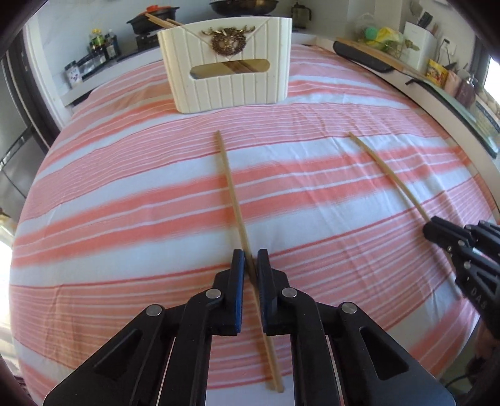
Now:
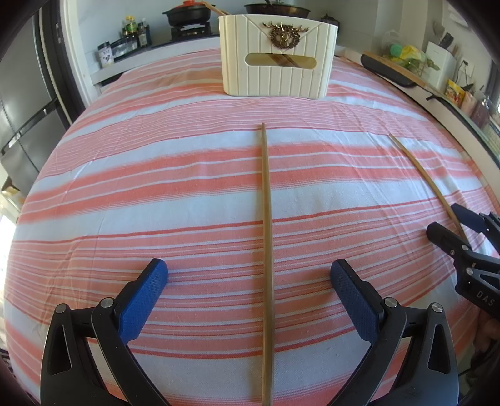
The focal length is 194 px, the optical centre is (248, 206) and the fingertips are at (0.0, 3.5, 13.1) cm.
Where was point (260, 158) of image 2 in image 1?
[203, 194]
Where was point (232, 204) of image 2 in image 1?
[174, 252]
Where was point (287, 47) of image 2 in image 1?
[232, 53]
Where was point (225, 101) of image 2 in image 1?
[175, 123]
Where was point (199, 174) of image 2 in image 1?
[144, 219]
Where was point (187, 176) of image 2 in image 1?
[134, 223]
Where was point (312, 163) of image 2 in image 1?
[256, 194]
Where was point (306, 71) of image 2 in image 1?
[258, 75]
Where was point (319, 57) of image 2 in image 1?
[272, 57]
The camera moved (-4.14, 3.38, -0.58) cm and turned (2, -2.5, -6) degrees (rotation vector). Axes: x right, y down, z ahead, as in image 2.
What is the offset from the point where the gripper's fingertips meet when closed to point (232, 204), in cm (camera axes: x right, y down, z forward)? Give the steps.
Same point in image 1: (174, 252)
Lens distortion: too large to triangulate
Depth by eye: about 13.7 cm
Right of the camera = (x - centre x) * depth / focal length = (232 - 248) * 13.7 / 194 = -1.1 cm
Down from the camera = (y - centre y) * depth / focal length = (204 - 206) * 13.7 / 194 = -0.1 cm
Offset = (right, down, depth) - fingertips = (-1.1, -0.1, 13.7) - (0.0, 3.5, 13.1) = (-1.1, -3.6, 0.6) cm
Is that point where the fingertips would close? no
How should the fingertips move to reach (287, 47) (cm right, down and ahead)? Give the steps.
Same point in image 1: (232, 53)
Lens distortion: too large to triangulate
Depth by eye: about 18.0 cm
Right of the camera: about 4.9 cm
Down from the camera: about -20.3 cm
Offset = (right, down, depth) - fingertips = (4.9, -20.3, 18.0) - (0.0, 3.5, 13.1) = (4.9, -23.8, 4.9) cm
Is that point where the fingertips would close? no
